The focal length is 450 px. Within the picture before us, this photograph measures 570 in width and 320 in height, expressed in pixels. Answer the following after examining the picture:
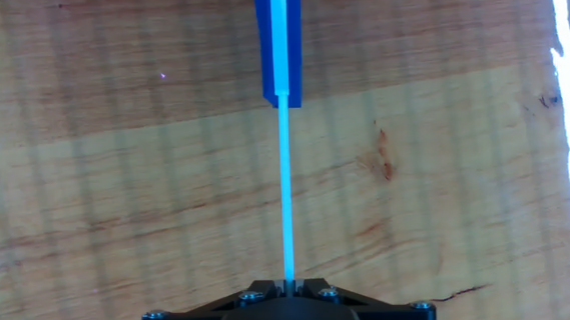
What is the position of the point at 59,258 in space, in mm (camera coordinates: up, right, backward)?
(-94, -214, -432)

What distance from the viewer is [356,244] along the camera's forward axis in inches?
17.65

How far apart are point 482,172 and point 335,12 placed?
0.711 feet

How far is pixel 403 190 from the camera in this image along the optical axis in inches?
17.71

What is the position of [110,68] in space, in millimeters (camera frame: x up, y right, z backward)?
(86, -164, -432)

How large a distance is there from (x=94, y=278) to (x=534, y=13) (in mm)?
503

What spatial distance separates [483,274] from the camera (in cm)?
45.6

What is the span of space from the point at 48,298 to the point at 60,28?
0.254m

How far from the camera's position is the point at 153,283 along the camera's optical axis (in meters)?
0.438

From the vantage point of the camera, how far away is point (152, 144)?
0.435 meters

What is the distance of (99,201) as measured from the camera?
43.3 cm

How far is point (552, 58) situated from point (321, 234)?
29.3 cm

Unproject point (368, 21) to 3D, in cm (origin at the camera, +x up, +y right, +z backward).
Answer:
(13.5, 8.1, -44.4)

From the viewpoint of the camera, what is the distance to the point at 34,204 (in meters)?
0.430

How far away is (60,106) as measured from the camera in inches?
16.91

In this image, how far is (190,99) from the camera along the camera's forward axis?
0.436 m

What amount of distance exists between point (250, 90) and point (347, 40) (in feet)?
0.347
